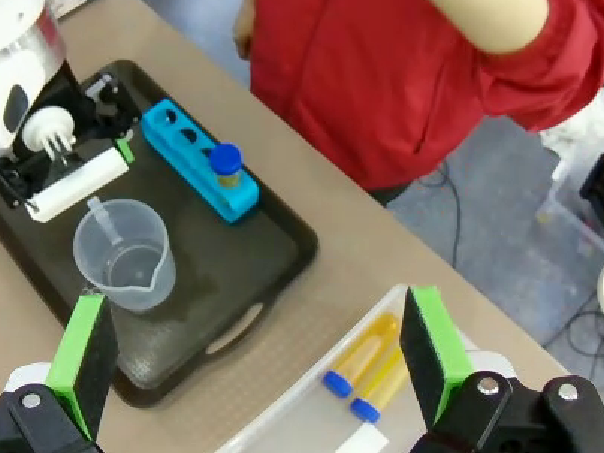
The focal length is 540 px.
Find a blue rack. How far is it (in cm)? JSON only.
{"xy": [171, 132], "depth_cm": 64.6}
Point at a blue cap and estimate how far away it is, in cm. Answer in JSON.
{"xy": [225, 154], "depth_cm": 57.0}
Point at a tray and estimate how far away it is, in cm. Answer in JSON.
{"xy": [235, 266], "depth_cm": 62.3}
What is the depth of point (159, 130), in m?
0.648
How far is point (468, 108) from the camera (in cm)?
60.6
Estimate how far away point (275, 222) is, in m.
0.648
